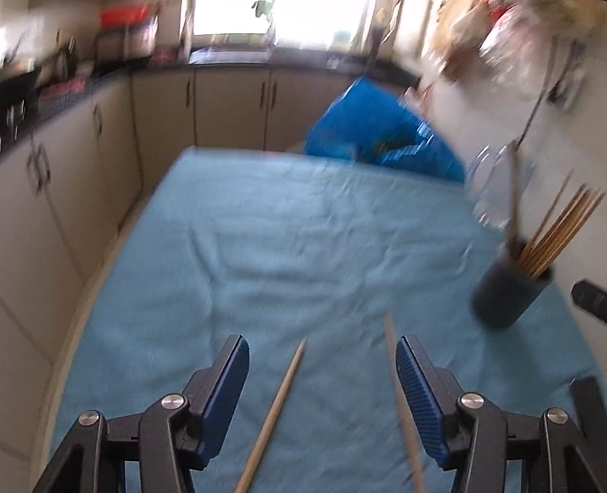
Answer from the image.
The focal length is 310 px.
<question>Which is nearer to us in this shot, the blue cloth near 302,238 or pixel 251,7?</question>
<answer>The blue cloth near 302,238, it seems.</answer>
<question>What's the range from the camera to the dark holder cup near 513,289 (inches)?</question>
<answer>11.3 inches from the camera.</answer>
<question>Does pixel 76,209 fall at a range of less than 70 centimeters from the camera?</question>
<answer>No</answer>
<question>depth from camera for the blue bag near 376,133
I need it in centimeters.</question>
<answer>82.2 centimeters from the camera.</answer>
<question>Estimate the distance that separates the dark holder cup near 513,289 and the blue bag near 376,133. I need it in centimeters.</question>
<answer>~65.6 centimeters</answer>
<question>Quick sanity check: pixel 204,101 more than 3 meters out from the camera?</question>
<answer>No</answer>
